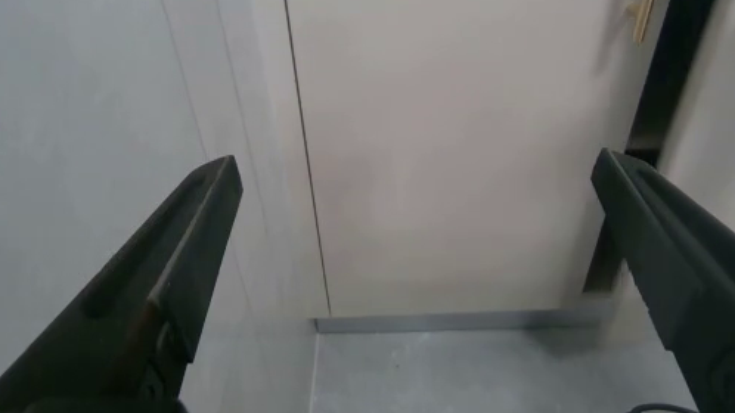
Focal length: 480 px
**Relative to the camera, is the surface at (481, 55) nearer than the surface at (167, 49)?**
no

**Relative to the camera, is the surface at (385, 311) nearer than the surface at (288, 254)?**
no

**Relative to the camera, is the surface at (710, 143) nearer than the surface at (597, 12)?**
no

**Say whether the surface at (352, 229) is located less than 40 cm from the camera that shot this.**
no

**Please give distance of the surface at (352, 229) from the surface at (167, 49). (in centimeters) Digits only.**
41.0

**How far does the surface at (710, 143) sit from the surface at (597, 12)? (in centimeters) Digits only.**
25.2

